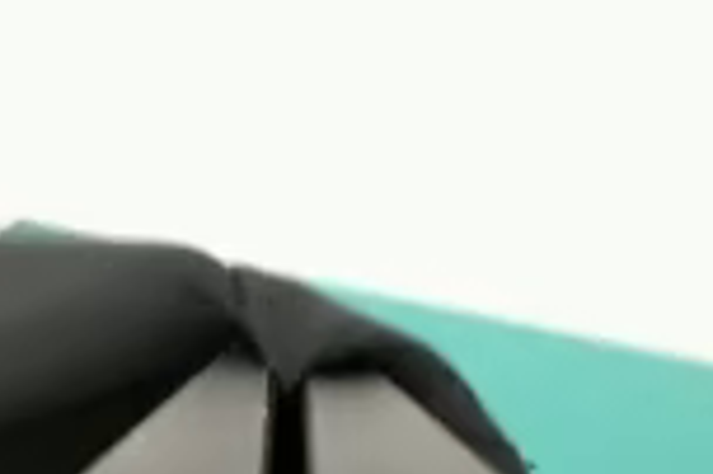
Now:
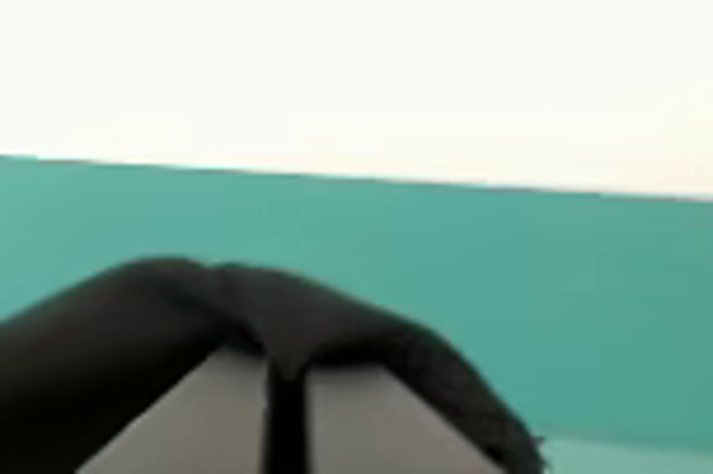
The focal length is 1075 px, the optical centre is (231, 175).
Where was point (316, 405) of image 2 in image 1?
on the gripper
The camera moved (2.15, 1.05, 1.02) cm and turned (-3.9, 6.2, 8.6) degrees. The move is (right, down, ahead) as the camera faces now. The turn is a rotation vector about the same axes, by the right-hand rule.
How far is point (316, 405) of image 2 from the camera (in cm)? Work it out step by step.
Same point in image 1: it moves with the camera, so can't triangulate
Depth by eye ≈ 13.2 cm
